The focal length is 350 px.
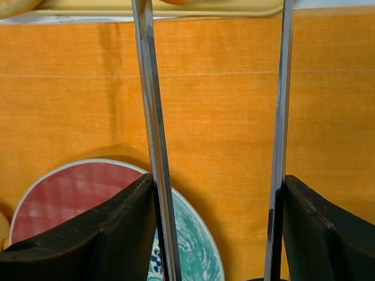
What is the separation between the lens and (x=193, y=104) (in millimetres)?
309

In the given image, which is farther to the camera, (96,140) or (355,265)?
(96,140)

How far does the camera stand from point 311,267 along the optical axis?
9.2 centimetres

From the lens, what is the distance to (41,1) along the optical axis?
319 mm

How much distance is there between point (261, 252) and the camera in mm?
318

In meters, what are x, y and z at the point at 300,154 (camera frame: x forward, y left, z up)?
(0.292, -0.095, -0.012)

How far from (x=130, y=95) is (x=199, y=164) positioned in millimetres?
88

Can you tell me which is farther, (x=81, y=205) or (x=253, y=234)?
(x=81, y=205)

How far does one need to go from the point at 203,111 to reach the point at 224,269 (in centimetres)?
14.9

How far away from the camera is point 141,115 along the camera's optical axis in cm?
32.5

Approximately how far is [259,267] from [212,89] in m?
0.168

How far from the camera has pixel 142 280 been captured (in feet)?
0.406

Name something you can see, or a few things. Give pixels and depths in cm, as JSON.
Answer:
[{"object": "plate", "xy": [68, 192], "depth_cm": 34.7}]

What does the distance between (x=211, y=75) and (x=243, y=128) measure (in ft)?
0.174

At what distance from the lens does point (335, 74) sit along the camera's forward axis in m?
0.273

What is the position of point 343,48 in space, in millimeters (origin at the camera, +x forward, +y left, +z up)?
(268, -124, 73)

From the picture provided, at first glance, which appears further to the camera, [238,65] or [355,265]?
[238,65]

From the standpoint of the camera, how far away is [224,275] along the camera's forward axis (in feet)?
1.008
